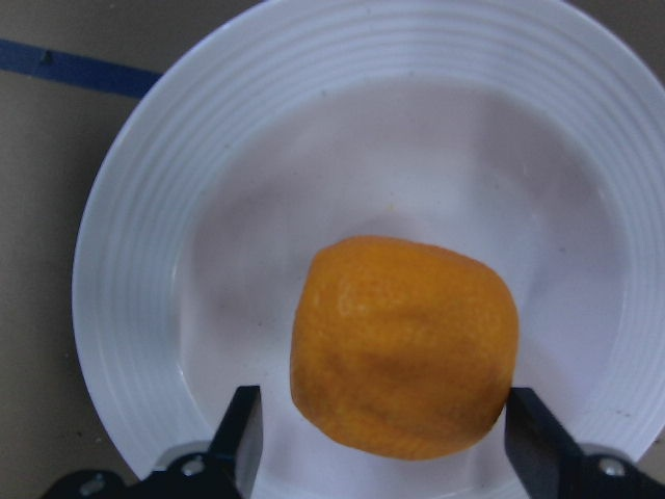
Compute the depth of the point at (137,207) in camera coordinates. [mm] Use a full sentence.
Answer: Along the camera's viewing axis, the point at (137,207) is 155 mm out.
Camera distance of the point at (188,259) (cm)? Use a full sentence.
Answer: The depth of the point at (188,259) is 16.9 cm.
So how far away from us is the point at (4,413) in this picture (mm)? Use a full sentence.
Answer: The distance between the lens and the point at (4,413) is 205 mm.
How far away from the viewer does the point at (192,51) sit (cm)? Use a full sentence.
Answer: The camera is separated from the point at (192,51) by 14.1 cm.
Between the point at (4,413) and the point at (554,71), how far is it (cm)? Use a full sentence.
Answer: The point at (554,71) and the point at (4,413) are 25.2 cm apart.
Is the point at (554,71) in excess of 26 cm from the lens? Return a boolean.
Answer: false
